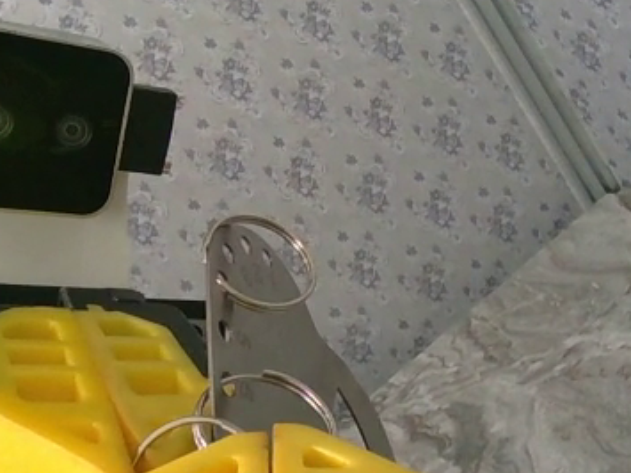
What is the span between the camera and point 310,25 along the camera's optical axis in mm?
766

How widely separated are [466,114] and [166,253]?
39.0 cm

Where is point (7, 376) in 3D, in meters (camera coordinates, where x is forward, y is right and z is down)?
(0.113, -0.051, 0.023)

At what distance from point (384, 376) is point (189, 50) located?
0.432 meters

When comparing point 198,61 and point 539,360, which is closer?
point 539,360

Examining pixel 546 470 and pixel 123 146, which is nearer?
pixel 123 146

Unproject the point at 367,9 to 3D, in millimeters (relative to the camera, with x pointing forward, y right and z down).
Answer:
(785, 58, -259)

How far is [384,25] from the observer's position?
2.605 feet

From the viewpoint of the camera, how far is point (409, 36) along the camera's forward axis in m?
0.805

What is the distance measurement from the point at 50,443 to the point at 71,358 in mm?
30

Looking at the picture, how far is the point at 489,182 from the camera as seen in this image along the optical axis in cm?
85.5

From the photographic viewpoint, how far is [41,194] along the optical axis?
6.67 inches

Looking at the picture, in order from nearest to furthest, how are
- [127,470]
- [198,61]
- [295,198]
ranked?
[127,470] → [198,61] → [295,198]

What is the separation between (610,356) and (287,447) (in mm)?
568

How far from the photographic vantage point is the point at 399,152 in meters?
0.813

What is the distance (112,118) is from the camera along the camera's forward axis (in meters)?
0.169

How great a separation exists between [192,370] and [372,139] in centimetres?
68.9

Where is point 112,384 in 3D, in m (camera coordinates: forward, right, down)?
(0.118, -0.035, 0.025)

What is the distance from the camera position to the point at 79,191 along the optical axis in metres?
0.173

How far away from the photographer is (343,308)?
2.638ft

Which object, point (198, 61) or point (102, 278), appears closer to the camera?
point (102, 278)

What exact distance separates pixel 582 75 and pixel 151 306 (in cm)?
74.4

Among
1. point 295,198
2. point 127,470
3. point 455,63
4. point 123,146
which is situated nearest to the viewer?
point 127,470
